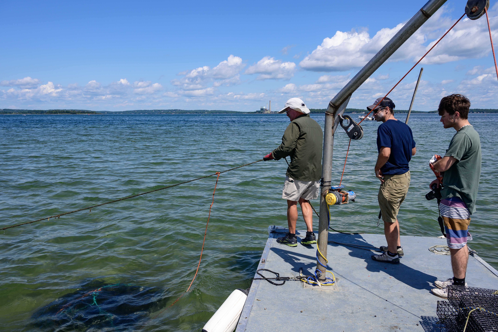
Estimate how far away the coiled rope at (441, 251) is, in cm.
452.0
